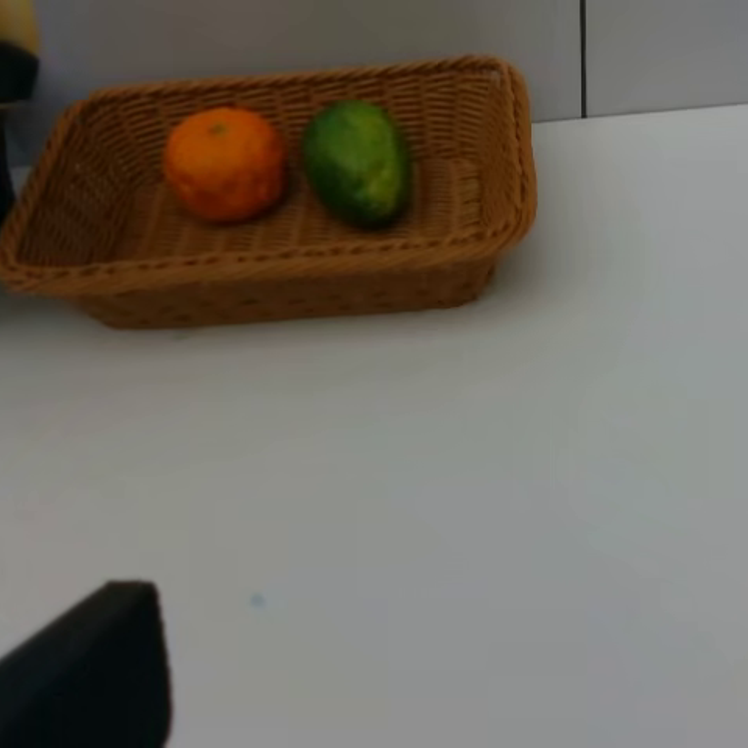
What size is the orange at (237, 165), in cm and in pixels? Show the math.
Physical size ~ 7.2 cm
Edge pixels: (164, 165), (284, 165)
Size in the image = 284 - 164 = 120 px
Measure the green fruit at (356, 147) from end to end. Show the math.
Physical size ~ 7.6 cm
Edge pixels: (356, 102), (356, 225)
Size in the image = 225 - 102 = 123 px
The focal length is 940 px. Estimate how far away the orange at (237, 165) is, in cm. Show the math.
Distance from the camera = focal length * physical size / size in the image = 940 * 7.2 / 120 = 56.4 cm
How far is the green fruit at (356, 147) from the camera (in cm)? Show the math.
Distance from the camera = focal length * physical size / size in the image = 940 * 7.6 / 123 = 58.1 cm
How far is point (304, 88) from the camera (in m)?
0.604
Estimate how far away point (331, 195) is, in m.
0.567
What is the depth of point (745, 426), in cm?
46.1
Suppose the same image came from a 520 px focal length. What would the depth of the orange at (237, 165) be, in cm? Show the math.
Distance from the camera = focal length * physical size / size in the image = 520 * 7.2 / 120 = 31.2 cm
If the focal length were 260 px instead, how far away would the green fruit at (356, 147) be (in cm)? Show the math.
Distance from the camera = focal length * physical size / size in the image = 260 * 7.6 / 123 = 16.1 cm
